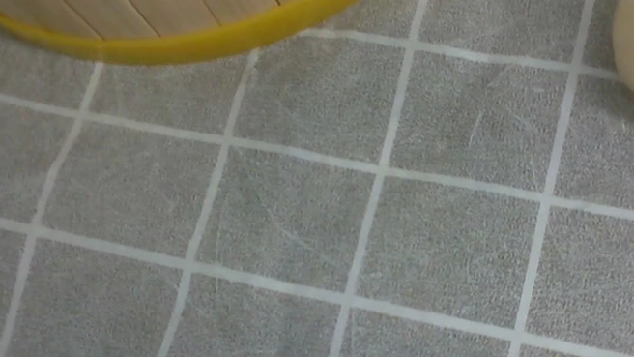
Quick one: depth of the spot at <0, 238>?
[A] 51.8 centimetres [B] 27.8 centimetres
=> B
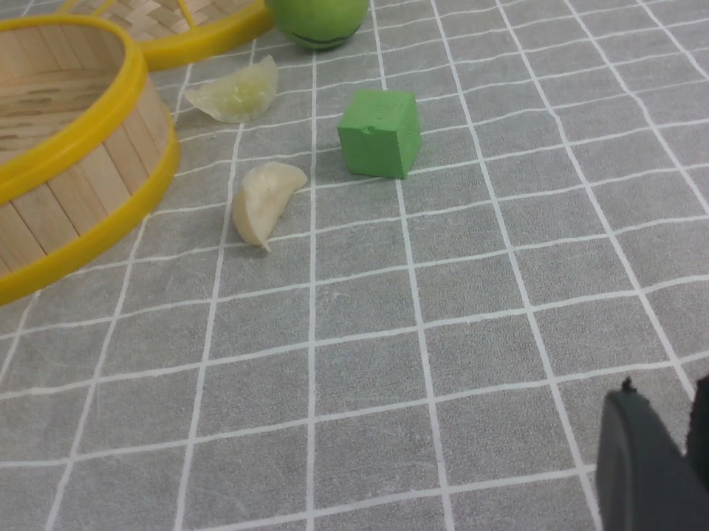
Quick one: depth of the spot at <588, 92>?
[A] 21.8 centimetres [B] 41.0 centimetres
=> B
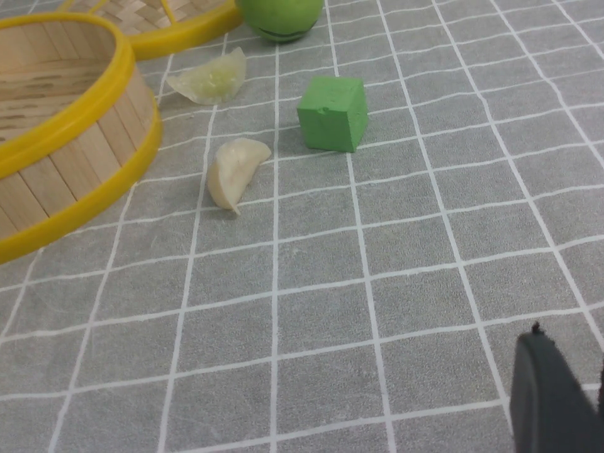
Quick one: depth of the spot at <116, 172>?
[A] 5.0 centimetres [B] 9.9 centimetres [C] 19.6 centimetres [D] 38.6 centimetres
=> D
